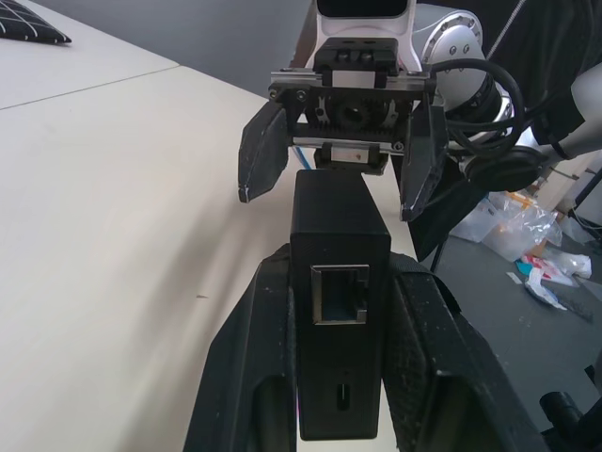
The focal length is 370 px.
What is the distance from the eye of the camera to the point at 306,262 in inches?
2.96

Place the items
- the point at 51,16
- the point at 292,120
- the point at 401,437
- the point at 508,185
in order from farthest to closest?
the point at 51,16 > the point at 508,185 > the point at 292,120 > the point at 401,437

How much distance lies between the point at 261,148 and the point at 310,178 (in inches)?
1.73

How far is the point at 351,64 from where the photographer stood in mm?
162

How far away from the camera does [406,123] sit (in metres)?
0.171

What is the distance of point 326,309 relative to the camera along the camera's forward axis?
7.8 cm

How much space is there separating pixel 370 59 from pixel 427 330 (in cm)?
13.3

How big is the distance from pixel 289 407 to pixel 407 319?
2.5cm

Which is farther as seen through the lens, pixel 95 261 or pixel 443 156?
pixel 95 261

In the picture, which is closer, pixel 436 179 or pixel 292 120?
pixel 436 179

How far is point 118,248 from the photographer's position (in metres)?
0.228

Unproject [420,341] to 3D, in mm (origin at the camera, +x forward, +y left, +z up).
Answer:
(62, -20, -19)

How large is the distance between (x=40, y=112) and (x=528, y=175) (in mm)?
413

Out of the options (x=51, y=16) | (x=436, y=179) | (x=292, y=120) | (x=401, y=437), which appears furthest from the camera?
(x=51, y=16)

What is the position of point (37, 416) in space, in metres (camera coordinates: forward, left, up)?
(0.142, 0.097, -0.070)

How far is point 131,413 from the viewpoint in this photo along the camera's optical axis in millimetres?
154

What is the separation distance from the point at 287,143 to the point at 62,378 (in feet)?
0.452

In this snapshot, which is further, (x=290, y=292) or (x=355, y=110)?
(x=355, y=110)

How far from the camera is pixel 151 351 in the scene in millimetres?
180

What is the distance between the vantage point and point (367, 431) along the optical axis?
87 millimetres

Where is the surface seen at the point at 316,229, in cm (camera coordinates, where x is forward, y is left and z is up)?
(7.5, -0.3, 0.0)

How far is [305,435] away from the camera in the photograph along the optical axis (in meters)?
0.088

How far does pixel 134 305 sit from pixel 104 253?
0.044 metres
